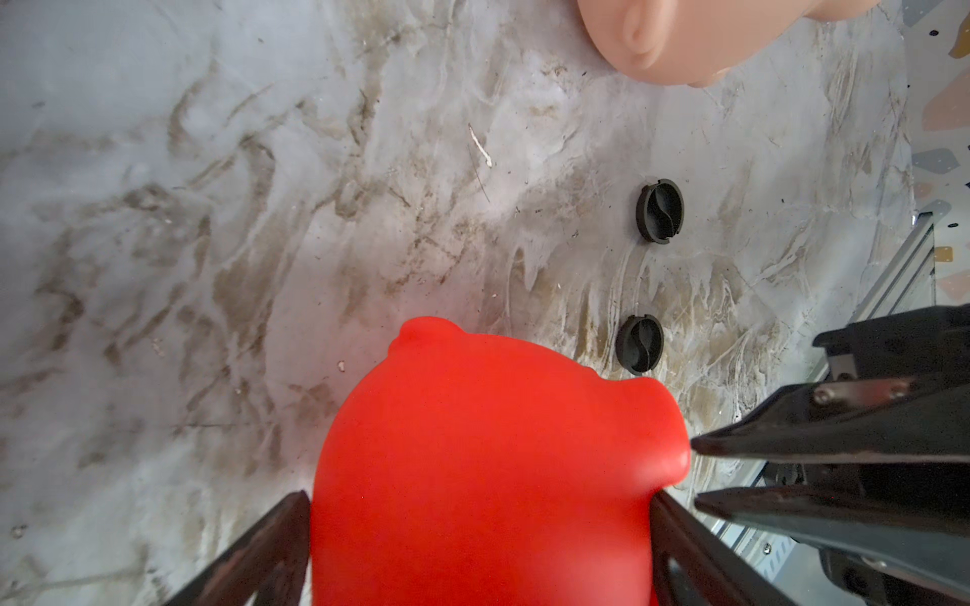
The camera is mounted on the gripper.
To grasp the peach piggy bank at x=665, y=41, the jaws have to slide right.
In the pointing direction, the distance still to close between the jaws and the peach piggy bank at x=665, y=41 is 4 inches.
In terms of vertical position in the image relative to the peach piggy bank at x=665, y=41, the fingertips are further down.
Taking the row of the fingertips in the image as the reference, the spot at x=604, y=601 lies below it.
